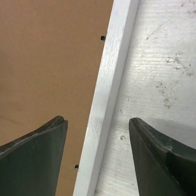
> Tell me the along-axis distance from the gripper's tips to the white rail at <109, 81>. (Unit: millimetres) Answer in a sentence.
The along-axis distance from the fingertips to the white rail at <109, 81> works out to 58 mm.
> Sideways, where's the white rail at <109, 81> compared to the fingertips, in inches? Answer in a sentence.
Centering the tool tip on the white rail at <109, 81> calls for a sideways translation of 0.5 in to the right.
